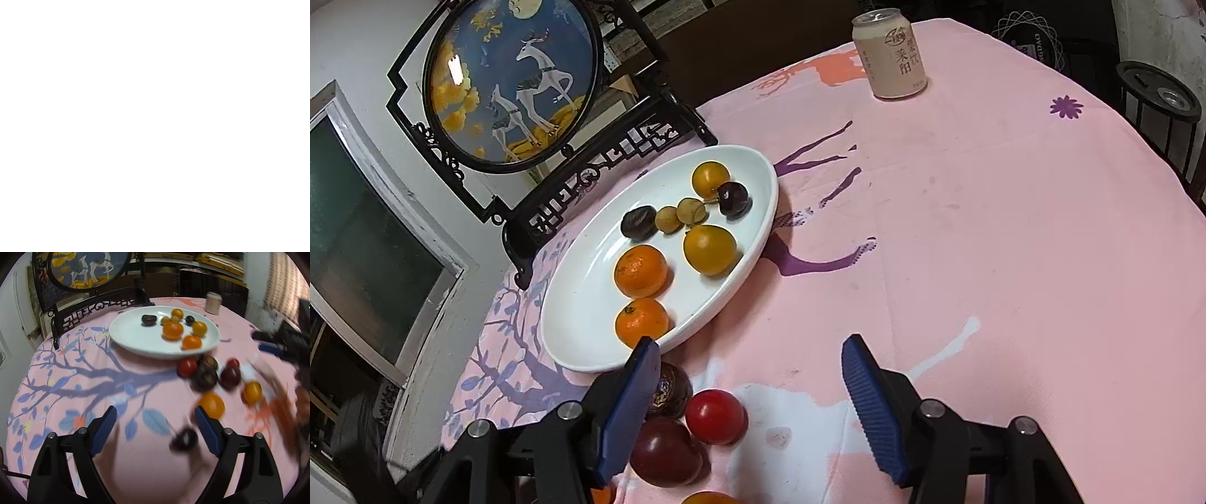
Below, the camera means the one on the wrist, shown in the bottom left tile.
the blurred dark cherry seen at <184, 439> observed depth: 10.7 cm
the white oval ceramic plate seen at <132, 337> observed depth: 25.7 cm
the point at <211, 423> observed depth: 8.2 cm
